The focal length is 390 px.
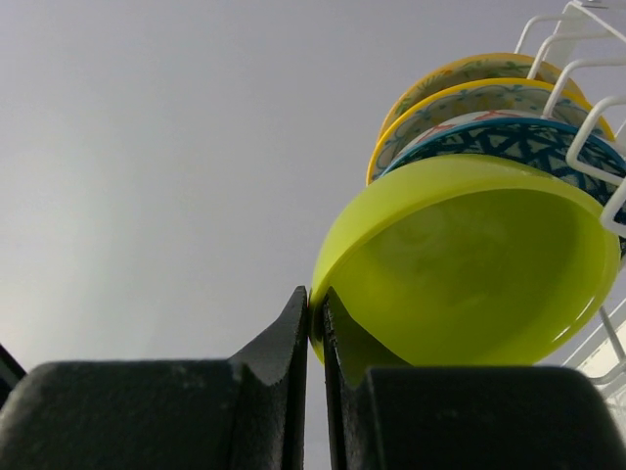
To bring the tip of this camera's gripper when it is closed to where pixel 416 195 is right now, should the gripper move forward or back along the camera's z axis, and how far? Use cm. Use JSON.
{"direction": "back", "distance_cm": 2.9}

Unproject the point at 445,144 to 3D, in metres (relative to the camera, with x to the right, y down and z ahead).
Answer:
(0.055, -0.043, 0.169)

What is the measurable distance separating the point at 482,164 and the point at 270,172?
390mm

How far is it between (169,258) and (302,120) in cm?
35.1

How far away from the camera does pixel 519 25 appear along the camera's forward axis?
33.6cm

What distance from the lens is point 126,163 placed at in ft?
1.77

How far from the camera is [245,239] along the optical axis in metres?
0.58

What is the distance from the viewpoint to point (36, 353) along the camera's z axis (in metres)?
0.99

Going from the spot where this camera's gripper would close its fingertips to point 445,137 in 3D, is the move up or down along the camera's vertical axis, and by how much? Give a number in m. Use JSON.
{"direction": "up", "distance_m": 0.063}

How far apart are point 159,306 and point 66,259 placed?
188 mm

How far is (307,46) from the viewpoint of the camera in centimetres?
38.7

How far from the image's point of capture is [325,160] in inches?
18.27

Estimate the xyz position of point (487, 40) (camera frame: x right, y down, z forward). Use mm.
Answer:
(152, -183, 348)

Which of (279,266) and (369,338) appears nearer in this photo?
(369,338)

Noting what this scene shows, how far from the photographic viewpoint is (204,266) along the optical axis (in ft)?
2.09

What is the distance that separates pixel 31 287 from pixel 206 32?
68.7 centimetres

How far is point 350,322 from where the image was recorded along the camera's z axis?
10.5 centimetres

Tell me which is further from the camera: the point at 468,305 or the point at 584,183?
the point at 468,305

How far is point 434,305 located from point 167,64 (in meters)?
0.41

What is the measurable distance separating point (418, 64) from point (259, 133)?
0.20m

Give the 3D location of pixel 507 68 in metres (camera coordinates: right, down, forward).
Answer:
(0.102, -0.095, 0.209)

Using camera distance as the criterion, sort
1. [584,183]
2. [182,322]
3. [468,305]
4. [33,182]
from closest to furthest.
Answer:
[584,183]
[468,305]
[33,182]
[182,322]

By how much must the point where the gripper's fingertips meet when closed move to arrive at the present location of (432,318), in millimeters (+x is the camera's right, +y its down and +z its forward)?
(56, 20, 38)

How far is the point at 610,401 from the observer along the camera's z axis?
0.46 metres

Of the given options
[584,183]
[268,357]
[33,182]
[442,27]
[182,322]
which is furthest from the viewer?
[182,322]

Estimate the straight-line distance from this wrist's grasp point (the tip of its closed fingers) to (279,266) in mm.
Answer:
455

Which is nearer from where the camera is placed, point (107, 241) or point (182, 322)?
point (107, 241)
